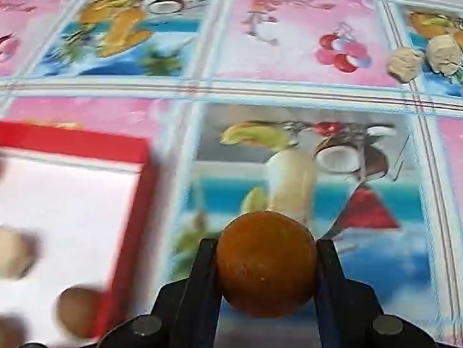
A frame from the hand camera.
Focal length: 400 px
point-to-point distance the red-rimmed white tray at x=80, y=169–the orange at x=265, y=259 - 5.3 inches
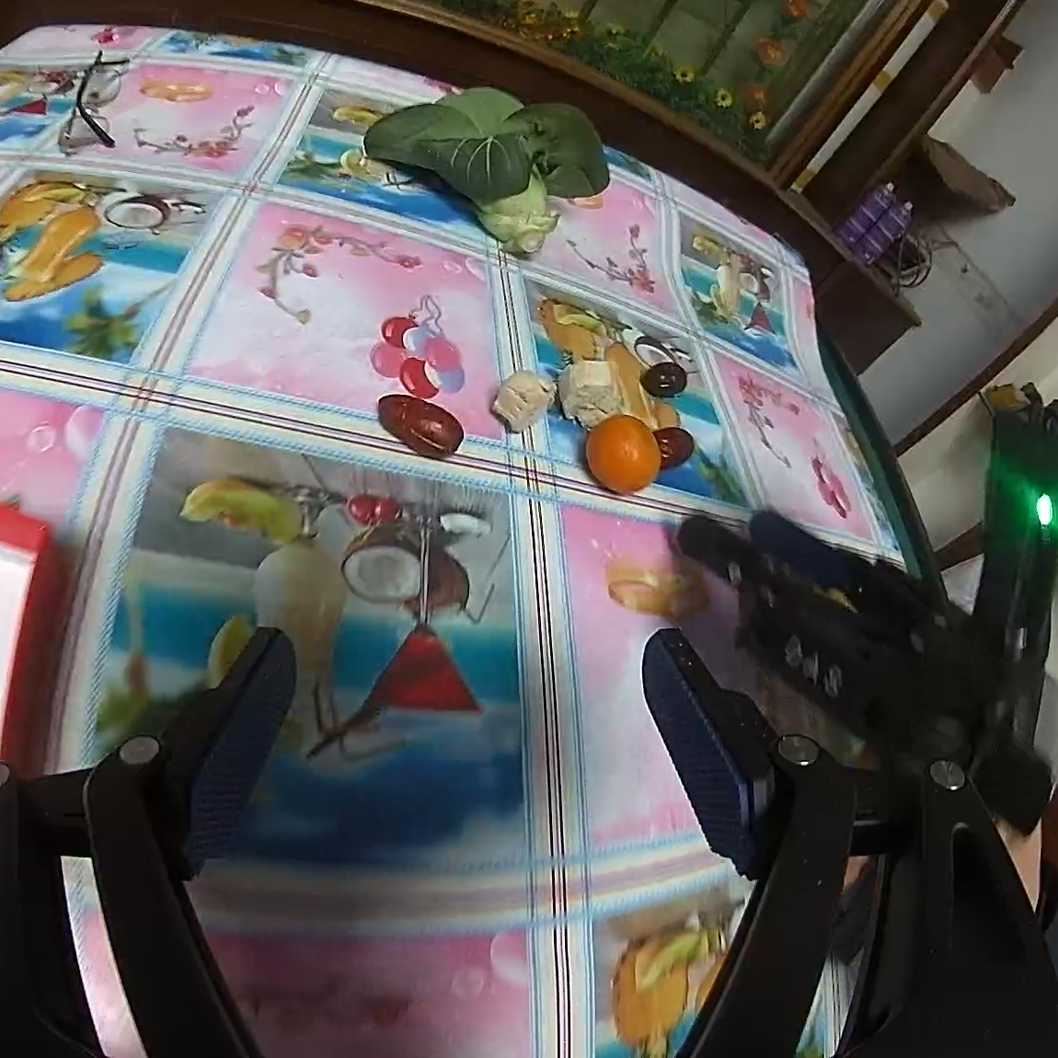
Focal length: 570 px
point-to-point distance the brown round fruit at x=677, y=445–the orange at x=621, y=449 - 1.8 inches
